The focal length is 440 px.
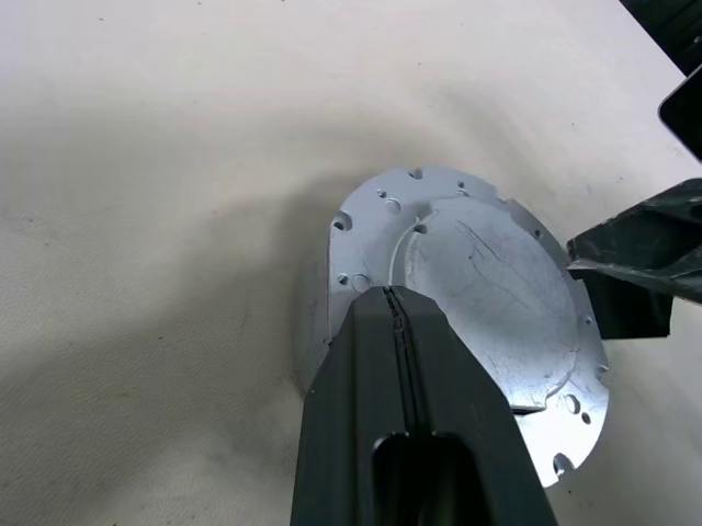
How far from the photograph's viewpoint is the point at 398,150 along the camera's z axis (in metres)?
0.191

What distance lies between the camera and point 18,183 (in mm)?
113

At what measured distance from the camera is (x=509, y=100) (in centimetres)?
25.8

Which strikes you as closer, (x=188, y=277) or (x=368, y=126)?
(x=188, y=277)

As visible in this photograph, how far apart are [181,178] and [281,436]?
83mm

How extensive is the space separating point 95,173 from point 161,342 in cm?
5.4

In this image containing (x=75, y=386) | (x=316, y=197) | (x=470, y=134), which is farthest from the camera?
(x=470, y=134)

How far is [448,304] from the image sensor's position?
0.380 feet

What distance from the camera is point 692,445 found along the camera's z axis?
0.191 metres

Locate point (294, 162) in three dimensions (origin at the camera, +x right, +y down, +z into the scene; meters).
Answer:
(-0.021, -0.038, 0.160)

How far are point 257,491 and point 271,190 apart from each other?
0.307 feet

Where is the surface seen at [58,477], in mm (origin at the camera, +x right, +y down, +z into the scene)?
(-62, 45, 91)

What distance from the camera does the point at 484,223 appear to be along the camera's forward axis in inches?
5.40

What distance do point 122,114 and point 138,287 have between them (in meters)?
0.059

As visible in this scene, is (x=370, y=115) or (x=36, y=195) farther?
(x=370, y=115)

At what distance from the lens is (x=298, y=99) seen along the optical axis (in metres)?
0.175

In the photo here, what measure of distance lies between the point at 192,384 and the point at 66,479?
3.2 centimetres

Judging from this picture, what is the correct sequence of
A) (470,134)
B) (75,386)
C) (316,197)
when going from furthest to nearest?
(470,134), (316,197), (75,386)

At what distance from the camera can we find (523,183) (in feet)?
0.742

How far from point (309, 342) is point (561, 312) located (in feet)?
0.250

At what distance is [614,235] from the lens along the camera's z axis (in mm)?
143

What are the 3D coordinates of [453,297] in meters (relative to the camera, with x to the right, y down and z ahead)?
(0.028, 0.009, 0.117)

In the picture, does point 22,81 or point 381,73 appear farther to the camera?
point 381,73
